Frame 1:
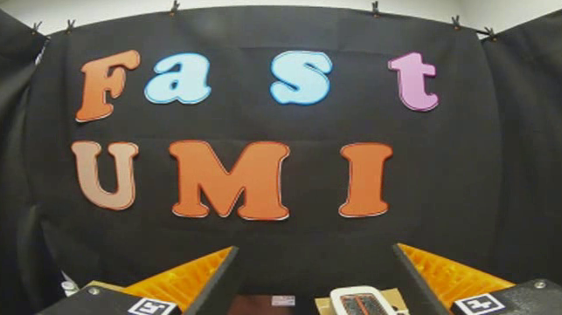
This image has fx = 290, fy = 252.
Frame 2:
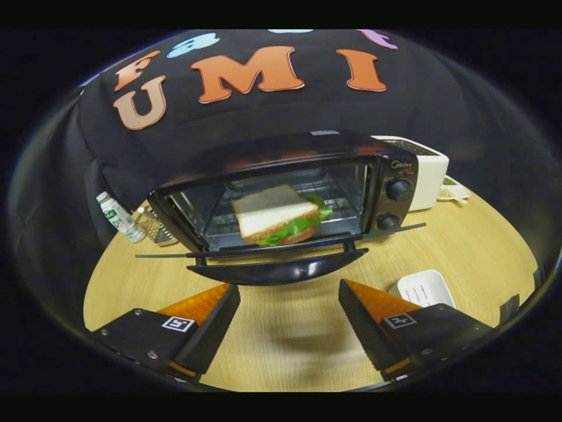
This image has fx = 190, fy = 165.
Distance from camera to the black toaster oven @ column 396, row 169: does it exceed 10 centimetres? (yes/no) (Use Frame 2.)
Yes.

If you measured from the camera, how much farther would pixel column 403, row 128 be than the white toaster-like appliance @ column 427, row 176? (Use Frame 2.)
Relative to the camera, pixel column 403, row 128 is deeper than the white toaster-like appliance @ column 427, row 176 by 29.7 centimetres.

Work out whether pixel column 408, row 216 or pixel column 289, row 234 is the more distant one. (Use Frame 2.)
Comparing how far pixel column 408, row 216 and pixel column 289, row 234 are from the camera, the farther is pixel column 408, row 216.

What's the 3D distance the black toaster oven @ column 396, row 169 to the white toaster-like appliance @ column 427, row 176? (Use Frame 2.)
Straight-line distance, the black toaster oven @ column 396, row 169 to the white toaster-like appliance @ column 427, row 176: 18.5 centimetres.

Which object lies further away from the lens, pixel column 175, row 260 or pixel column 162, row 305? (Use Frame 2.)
Of the two, pixel column 175, row 260 and pixel column 162, row 305, the farther is pixel column 175, row 260.

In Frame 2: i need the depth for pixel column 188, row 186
The distance between the lens and pixel column 188, row 186 is 22.3 centimetres.

